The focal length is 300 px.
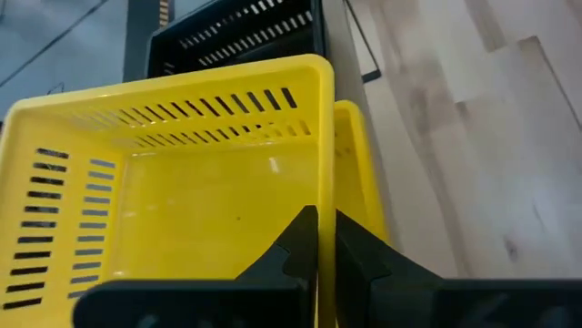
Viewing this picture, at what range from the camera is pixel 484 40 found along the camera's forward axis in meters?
0.319

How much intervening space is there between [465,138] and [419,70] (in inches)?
3.81

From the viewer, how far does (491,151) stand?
294 mm

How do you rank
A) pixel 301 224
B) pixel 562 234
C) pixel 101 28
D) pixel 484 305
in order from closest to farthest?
pixel 484 305 < pixel 301 224 < pixel 562 234 < pixel 101 28

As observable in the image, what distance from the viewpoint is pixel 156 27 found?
88.61 inches

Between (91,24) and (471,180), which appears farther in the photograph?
(91,24)

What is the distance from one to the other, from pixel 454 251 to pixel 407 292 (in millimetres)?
294

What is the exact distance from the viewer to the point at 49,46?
3133mm

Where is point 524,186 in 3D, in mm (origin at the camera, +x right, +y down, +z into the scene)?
(218, 18, 275)

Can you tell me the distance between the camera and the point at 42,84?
3.007 metres

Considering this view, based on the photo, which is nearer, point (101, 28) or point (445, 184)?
point (445, 184)

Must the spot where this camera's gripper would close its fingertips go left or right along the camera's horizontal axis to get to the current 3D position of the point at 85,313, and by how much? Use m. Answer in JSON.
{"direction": "left", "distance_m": 0.036}

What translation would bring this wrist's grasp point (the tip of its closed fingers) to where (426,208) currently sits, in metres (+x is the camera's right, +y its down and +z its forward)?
(0.131, 0.025, 0.202)

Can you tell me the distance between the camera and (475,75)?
1.036ft

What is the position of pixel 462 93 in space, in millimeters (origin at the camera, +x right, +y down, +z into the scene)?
(184, -80, 318)

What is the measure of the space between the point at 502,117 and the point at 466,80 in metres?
0.055

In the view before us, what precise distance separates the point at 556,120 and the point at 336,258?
0.312 meters

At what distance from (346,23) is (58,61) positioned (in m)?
3.746

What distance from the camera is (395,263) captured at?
0.064m

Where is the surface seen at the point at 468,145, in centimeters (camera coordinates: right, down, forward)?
(18.2, -2.3, 30.4)

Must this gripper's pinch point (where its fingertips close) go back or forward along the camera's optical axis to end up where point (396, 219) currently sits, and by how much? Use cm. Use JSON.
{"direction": "forward", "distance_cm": 21.4}

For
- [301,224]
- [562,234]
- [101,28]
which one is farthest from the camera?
[101,28]

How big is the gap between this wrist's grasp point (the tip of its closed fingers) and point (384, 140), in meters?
0.263

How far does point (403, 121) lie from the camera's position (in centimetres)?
34.2

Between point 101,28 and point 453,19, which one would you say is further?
point 101,28

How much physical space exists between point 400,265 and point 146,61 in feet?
0.852

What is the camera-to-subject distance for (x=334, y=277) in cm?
8.2
